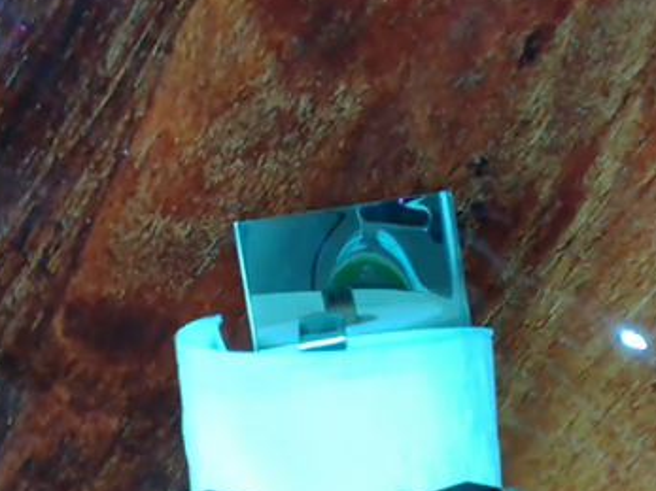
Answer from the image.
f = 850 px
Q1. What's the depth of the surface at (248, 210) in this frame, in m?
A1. 0.392

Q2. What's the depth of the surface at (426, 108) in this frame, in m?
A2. 0.381

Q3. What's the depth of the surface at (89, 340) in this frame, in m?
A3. 0.404

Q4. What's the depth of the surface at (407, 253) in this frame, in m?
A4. 0.381

